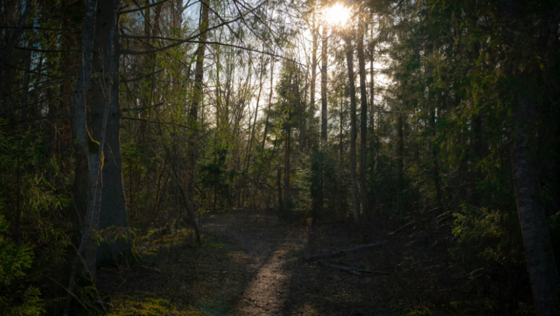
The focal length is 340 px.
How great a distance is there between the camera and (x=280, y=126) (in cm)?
819

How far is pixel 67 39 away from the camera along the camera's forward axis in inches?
298

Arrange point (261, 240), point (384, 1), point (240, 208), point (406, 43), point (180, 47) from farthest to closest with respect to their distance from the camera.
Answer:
point (240, 208) > point (261, 240) > point (406, 43) > point (180, 47) > point (384, 1)

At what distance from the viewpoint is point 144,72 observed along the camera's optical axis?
8.27 m

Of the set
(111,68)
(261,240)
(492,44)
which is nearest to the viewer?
(111,68)

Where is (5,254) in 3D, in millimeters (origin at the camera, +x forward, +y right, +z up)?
(3453, -2796, -987)

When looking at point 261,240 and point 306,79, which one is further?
point 261,240

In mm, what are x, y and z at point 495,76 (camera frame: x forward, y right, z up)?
(4316, 2740, 1041)

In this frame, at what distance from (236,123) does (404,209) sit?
12214mm

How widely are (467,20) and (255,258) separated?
27.0ft

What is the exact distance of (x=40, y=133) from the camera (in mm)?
6344

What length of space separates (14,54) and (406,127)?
15.5 m

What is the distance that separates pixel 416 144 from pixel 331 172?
15.1 feet

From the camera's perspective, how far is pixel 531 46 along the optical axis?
4234mm

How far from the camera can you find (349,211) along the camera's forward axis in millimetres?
17594

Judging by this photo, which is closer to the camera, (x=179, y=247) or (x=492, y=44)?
(x=492, y=44)

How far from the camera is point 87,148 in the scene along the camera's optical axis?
3.57 m

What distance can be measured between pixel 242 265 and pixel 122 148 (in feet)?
14.3

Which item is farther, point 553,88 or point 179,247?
point 179,247

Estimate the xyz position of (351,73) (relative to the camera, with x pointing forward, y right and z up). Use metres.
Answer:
(14.33, 3.02, 3.57)

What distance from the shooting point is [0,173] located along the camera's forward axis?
5051 mm

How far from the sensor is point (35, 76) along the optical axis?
760 centimetres

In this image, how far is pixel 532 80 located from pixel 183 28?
23.5ft
